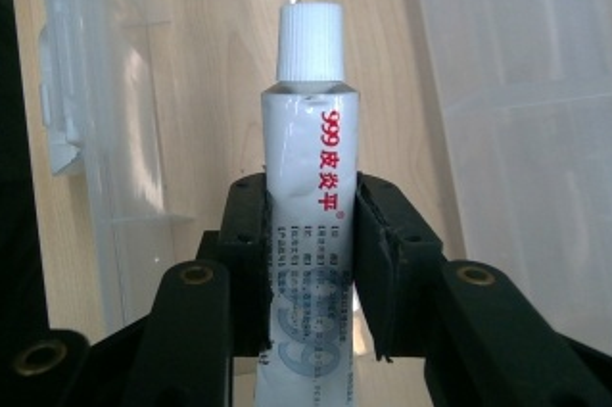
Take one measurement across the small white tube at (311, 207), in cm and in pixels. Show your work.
Physical size: about 1.8 cm
Opposite edges: (273, 207), (352, 208)
Apparent size = sqrt((352 - 273)^2 + (208 - 207)^2) = 79 px
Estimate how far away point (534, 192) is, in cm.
25.5
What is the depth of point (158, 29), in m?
0.249
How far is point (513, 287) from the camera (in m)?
0.068
